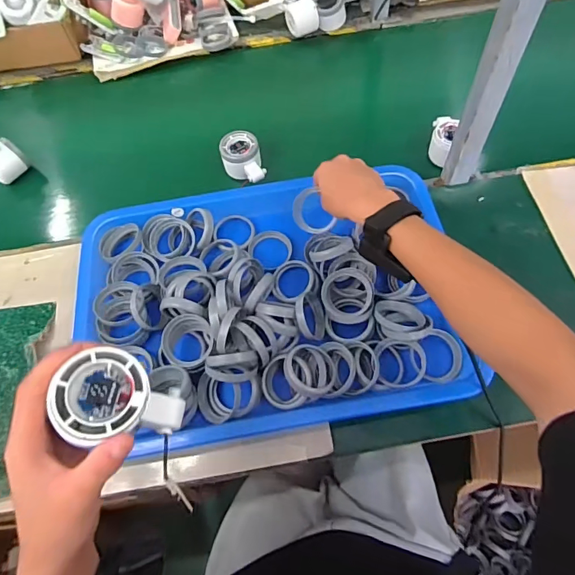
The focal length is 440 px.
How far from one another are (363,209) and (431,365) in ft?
0.670

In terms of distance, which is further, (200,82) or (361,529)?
(200,82)

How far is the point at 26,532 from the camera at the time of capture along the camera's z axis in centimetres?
28.2

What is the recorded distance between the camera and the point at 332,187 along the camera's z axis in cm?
48.8

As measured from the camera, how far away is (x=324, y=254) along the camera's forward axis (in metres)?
0.567

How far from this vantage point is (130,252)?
583 millimetres

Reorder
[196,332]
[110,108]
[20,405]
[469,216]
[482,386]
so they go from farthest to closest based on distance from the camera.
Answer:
[110,108], [469,216], [196,332], [482,386], [20,405]

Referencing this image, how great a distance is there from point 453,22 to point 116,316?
85.4 cm

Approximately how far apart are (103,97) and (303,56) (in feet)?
1.376

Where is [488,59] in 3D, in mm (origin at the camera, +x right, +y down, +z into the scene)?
(216, -246, 451)

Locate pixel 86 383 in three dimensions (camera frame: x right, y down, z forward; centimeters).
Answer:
(-12.6, 5.9, 28.2)

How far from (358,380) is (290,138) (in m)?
0.741

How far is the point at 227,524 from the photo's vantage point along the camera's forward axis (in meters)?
0.614

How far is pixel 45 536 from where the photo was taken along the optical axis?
28.0 centimetres

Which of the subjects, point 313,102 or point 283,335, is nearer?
point 283,335

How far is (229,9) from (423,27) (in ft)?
1.338

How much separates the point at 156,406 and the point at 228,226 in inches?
14.28

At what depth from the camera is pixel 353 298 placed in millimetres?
546

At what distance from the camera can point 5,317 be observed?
23.46 inches

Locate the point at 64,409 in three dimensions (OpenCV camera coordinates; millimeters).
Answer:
(-131, 71, 267)

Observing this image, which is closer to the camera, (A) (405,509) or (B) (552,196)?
(A) (405,509)

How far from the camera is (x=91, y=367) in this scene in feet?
0.931

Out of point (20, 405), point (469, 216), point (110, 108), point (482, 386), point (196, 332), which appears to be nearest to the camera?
point (20, 405)
